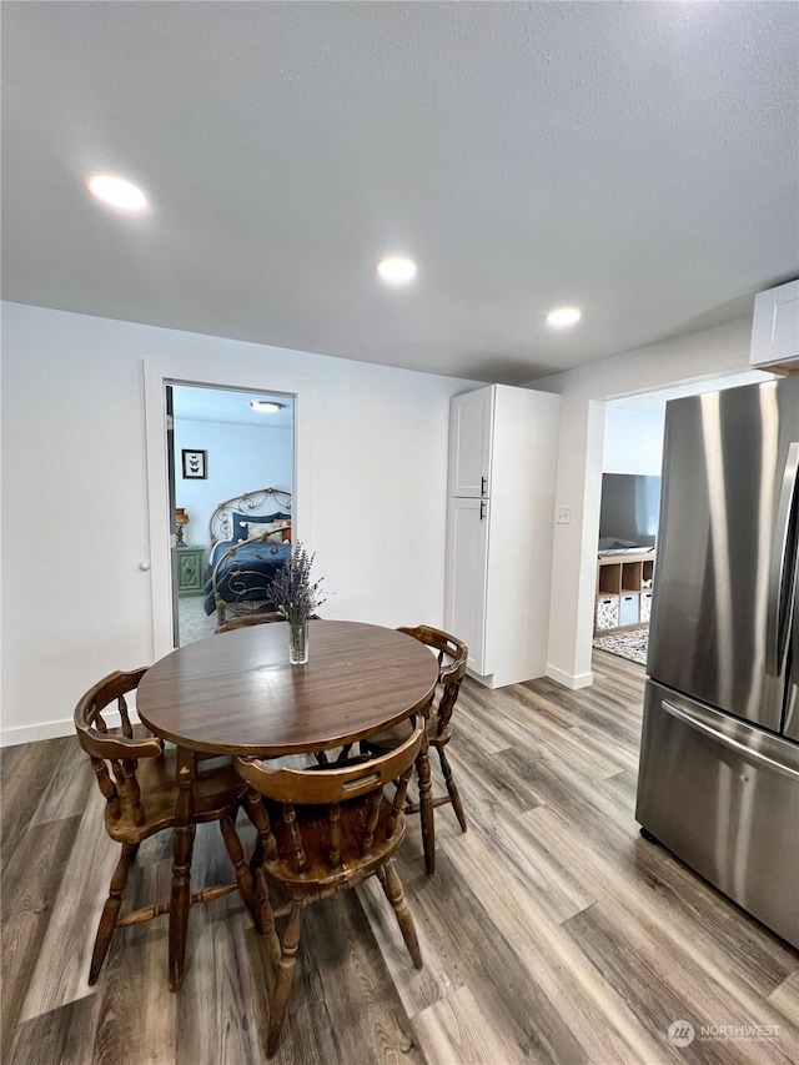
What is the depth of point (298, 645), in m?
1.766
